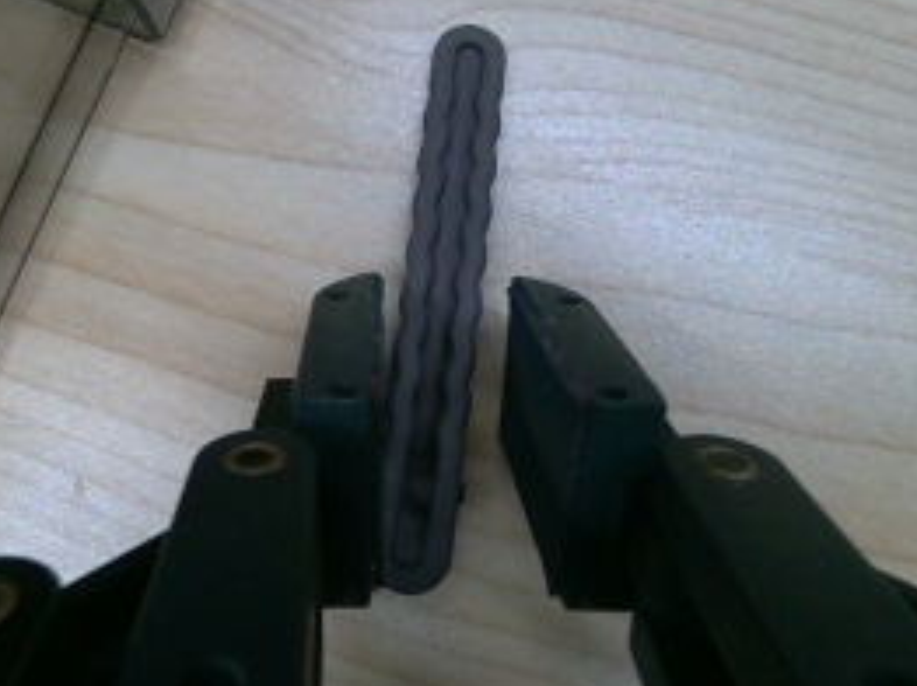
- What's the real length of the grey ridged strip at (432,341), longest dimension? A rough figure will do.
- 8 centimetres or so.
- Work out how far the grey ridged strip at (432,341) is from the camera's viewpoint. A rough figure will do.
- Approximately 9 centimetres.
